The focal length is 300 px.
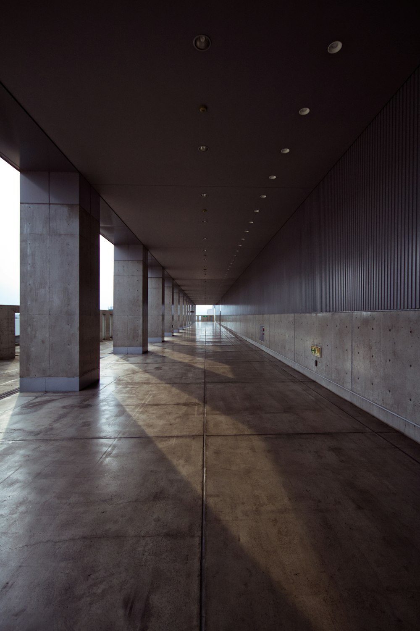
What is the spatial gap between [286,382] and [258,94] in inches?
287

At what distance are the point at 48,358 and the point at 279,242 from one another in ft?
34.2

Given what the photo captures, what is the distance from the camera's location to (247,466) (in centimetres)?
404

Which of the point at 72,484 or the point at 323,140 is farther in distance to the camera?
the point at 323,140

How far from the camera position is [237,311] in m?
32.8

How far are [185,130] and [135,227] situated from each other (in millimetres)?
7363

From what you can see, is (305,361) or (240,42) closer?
(240,42)

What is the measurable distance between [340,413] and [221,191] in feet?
22.9

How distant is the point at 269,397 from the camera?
7.53m

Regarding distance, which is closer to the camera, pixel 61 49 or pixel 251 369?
pixel 61 49

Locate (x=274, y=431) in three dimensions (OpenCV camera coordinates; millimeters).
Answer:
(1121, 2024, 5293)

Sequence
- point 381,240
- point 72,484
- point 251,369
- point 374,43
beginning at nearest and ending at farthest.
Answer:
point 72,484, point 374,43, point 381,240, point 251,369

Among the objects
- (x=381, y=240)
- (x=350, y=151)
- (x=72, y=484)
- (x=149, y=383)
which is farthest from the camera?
(x=149, y=383)

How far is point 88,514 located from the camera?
10.2 feet

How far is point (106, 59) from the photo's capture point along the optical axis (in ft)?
15.3

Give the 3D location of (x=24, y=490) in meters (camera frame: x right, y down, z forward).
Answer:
(-2.17, 2.05, 3.54)

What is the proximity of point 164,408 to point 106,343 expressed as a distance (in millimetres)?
15199

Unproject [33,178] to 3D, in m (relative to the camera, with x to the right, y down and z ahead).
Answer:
(-4.77, -3.70, 8.16)

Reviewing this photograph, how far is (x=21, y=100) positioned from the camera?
5.51 meters

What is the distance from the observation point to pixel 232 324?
130 feet

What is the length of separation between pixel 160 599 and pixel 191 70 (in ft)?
21.4

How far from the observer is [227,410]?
6473 mm

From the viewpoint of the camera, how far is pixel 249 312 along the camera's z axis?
80.1ft
